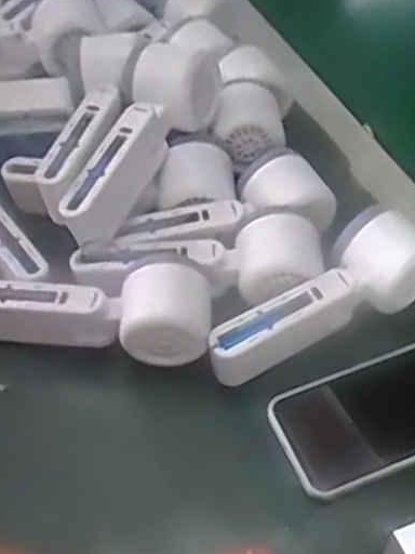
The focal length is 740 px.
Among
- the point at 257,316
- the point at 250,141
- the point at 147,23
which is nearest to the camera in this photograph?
the point at 257,316

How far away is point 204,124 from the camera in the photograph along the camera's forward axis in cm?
53.1

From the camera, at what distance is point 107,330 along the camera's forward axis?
46.9 centimetres

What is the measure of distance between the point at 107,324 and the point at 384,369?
180mm

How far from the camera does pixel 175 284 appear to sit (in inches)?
18.34

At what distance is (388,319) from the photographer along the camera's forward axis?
19.34 inches

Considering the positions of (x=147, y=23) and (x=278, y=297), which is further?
(x=147, y=23)

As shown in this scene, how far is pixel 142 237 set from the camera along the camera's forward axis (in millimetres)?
497

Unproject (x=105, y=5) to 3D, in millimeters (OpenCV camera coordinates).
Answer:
(-78, -208, 599)

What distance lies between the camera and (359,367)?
1.553 ft

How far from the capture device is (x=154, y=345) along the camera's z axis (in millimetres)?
463

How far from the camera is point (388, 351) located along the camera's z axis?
1.565 ft

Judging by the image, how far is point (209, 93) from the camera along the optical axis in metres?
0.535

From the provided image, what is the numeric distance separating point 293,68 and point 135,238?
0.713 feet

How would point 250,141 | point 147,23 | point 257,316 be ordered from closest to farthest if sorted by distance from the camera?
point 257,316 → point 250,141 → point 147,23

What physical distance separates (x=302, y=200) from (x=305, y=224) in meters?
0.025

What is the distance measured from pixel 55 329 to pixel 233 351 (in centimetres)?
11.6

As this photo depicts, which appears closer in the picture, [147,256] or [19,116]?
[147,256]

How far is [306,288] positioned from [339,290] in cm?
2.1

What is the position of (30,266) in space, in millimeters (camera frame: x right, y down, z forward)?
(-115, -6, 490)

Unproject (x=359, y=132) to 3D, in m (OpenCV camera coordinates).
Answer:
(0.128, -0.121, 0.634)

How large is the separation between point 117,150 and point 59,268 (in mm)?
84
